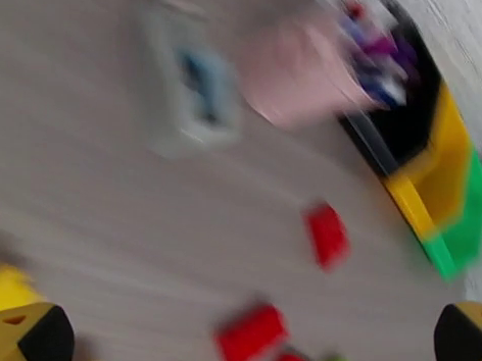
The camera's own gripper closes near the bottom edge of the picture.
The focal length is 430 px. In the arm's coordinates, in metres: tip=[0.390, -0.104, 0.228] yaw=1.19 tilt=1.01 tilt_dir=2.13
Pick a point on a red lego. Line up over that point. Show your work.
Red lego: pixel (256, 332)
Spot straight below the gripper: (25, 275)
Offset right in the picture ≈ 0.199 m
Offset up in the picture ≈ -0.050 m
Picture right, in the arm's axes = (cos(yaw), sin(yaw)) = (cos(1.19), sin(1.19)) = (0.372, 0.928)
Picture up, in the arm's axes = (-sin(yaw), cos(yaw)) = (-0.928, 0.372)
Move = offset right × picture right + offset up × picture up = 0.199 × (0.372, 0.928) + (-0.050) × (-0.928, 0.372) = (0.120, 0.166) m
Goal = tip + move = (0.390, -0.104) + (0.120, 0.166) = (0.510, 0.062) m
Length of the move = √(0.120² + 0.166²) = 0.205 m
Lined up before the move (within 0.02 m)? 0.205 ≥ 0.02, so no
